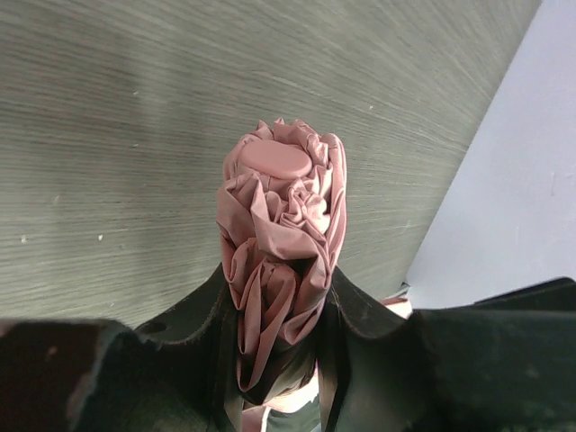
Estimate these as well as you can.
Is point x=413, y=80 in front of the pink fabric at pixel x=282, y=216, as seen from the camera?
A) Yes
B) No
B

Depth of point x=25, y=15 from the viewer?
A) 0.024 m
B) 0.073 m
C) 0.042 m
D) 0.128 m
D

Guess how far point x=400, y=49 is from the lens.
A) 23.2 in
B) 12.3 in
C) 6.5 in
B

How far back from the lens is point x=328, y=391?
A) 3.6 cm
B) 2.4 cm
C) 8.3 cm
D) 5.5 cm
C

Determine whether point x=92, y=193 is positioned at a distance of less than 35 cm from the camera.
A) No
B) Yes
B

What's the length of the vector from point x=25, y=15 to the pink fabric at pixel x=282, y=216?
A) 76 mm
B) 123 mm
B

